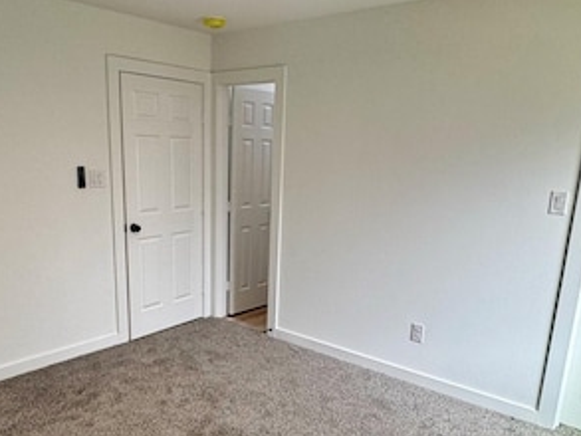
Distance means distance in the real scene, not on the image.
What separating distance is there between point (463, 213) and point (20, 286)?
269 cm

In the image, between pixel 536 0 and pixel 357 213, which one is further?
pixel 357 213

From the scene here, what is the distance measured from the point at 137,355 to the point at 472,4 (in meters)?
2.95

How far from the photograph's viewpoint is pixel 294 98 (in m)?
3.59

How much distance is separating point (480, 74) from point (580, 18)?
1.54ft

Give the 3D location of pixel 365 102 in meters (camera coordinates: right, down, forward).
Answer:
(0.45, -0.69, 3.29)

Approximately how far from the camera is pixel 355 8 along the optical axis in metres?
3.25

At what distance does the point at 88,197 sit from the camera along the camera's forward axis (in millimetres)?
3346

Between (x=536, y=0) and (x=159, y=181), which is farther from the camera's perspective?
(x=159, y=181)

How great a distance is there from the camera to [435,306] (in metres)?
3.10

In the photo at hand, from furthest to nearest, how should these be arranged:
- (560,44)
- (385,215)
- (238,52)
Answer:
1. (238,52)
2. (385,215)
3. (560,44)

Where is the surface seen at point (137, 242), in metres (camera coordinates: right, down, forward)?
(-1.15, 0.20, 3.69)

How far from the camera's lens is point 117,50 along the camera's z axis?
3.44 meters

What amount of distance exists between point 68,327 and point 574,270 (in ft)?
10.0

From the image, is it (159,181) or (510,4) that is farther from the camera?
(159,181)

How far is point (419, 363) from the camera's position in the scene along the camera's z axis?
10.4ft

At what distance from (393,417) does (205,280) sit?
2079 millimetres

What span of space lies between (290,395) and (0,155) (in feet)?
7.21

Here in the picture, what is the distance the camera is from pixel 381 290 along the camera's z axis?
332 centimetres

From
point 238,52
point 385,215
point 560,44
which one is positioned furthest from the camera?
point 238,52

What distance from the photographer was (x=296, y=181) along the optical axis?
143 inches

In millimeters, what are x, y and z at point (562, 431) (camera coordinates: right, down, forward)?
(1446, 1160, 2695)

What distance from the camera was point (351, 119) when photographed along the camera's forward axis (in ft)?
11.0
